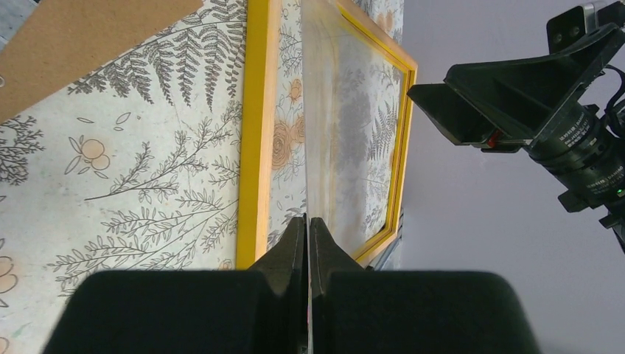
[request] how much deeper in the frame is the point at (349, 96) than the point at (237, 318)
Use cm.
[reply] About 37 cm.
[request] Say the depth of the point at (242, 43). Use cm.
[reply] Depth: 23 cm.
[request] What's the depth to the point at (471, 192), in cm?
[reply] Approximately 65 cm.
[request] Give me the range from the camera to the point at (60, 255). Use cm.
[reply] Close to 15 cm.
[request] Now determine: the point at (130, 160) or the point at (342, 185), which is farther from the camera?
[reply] the point at (342, 185)
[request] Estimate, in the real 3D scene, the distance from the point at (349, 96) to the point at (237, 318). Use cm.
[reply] Looks like 39 cm.
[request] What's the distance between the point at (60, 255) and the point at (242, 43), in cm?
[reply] Somewhere around 17 cm.
